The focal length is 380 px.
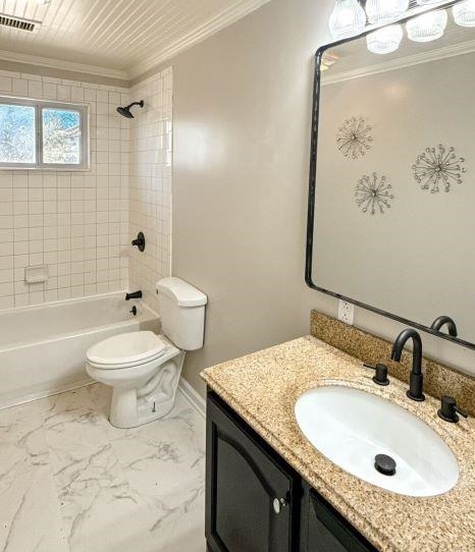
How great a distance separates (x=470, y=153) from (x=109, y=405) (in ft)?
8.00

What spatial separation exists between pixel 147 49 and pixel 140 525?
9.17ft

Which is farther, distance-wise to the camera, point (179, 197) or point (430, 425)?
point (179, 197)

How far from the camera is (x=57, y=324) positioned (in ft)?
10.6

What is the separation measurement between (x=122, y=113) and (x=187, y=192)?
1113mm

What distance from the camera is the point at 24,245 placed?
3.03 metres

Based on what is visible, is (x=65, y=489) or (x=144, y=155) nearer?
(x=65, y=489)

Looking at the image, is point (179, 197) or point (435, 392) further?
point (179, 197)

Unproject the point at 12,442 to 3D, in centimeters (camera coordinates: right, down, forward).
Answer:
(-128, 94, 219)

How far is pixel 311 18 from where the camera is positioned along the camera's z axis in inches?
58.1

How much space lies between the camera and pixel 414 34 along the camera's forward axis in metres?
1.14

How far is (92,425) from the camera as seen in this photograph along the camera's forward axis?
7.77 feet

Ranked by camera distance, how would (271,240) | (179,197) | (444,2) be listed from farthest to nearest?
1. (179,197)
2. (271,240)
3. (444,2)

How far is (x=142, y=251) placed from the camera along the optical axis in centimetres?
322

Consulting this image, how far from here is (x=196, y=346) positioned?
2.40 m

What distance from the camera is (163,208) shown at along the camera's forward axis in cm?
277

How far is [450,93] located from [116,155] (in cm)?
281

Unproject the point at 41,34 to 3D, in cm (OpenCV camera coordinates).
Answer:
(-126, -156, 229)

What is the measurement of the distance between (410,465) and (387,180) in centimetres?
86

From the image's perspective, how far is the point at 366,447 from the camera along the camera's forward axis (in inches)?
46.4

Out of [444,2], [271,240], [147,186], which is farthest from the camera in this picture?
[147,186]

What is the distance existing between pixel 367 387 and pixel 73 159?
2.94 meters

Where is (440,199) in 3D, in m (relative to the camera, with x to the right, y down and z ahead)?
(0.60, -0.23, 1.15)
